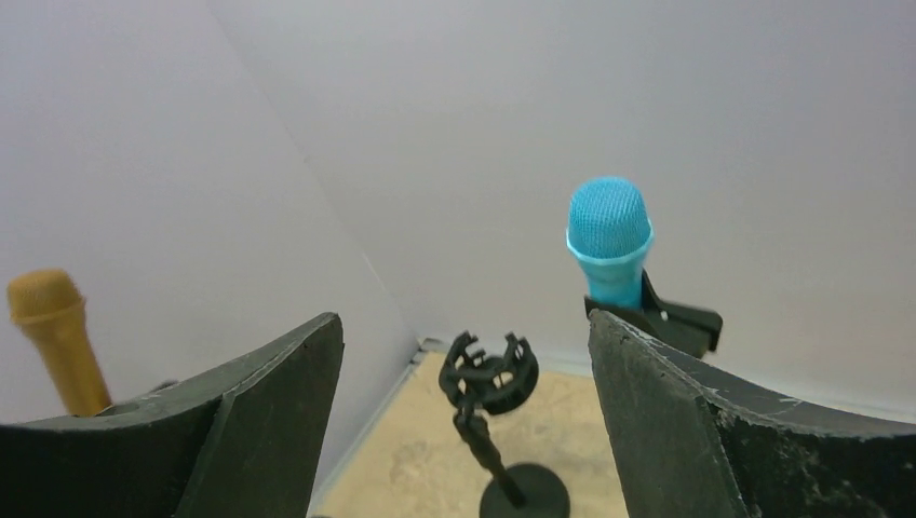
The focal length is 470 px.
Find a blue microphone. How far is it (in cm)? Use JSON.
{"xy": [608, 231], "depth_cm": 25.6}
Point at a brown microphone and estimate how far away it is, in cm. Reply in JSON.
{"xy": [45, 299], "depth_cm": 37.8}
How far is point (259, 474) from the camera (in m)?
0.092
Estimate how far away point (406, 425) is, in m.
0.740
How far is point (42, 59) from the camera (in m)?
0.487
